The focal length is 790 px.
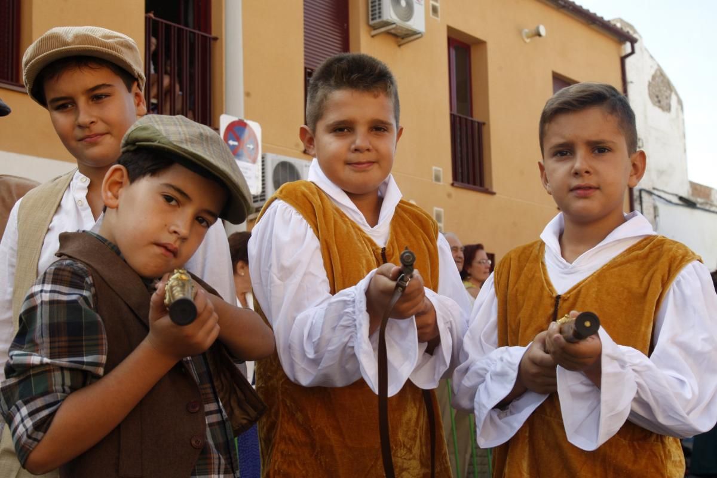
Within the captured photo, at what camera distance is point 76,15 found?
649 cm

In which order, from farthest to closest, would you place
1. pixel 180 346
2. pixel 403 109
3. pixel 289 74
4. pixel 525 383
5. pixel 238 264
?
pixel 403 109
pixel 289 74
pixel 238 264
pixel 525 383
pixel 180 346

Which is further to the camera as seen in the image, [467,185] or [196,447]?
[467,185]

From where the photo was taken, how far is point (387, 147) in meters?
2.38

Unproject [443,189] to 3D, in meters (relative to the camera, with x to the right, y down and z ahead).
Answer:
(1.11, -0.64, 10.24)

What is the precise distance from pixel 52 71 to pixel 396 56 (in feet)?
25.5

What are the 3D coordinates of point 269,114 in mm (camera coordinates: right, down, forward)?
(-898, -1261, 7957)

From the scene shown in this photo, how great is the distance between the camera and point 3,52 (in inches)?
247

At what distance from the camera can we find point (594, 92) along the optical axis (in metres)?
2.36

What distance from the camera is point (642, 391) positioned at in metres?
1.95

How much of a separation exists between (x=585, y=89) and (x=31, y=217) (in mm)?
1633

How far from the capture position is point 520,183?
11734mm

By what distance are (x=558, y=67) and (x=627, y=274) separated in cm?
1094

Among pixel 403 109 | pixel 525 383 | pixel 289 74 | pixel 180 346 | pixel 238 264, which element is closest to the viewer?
pixel 180 346

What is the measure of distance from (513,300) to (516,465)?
47 centimetres

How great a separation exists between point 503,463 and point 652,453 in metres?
0.43

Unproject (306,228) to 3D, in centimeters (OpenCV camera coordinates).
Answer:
(-15, -3, 226)

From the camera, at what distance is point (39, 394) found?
1.49 m

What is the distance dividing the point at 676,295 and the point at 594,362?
36 centimetres

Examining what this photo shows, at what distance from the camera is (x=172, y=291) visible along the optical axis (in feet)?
4.78

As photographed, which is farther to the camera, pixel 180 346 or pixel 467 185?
pixel 467 185

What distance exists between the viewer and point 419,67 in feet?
32.6

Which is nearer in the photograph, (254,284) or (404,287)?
(404,287)
